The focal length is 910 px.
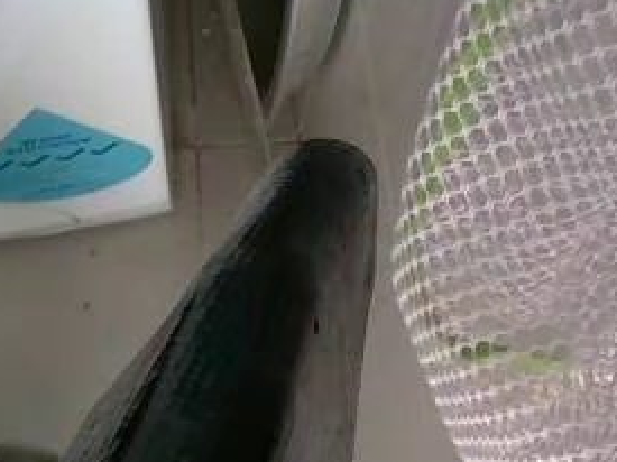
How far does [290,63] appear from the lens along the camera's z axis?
0.51 meters

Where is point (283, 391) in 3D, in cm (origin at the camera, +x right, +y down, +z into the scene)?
(-0.1, 1.1, 6.3)

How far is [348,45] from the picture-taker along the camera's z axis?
0.50m

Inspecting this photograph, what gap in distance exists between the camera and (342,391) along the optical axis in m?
0.08

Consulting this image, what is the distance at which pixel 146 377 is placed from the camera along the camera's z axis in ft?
0.21

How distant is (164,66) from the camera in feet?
1.60

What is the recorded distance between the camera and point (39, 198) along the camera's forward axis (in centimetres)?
62.3

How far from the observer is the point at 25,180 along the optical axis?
587 millimetres

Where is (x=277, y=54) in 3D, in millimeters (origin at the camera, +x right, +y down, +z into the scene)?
(-17, -101, 525)

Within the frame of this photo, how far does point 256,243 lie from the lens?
7.5cm

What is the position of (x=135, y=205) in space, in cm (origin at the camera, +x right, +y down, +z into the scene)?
(-12.2, -2.0, 68.2)

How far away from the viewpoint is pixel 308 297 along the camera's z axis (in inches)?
2.76
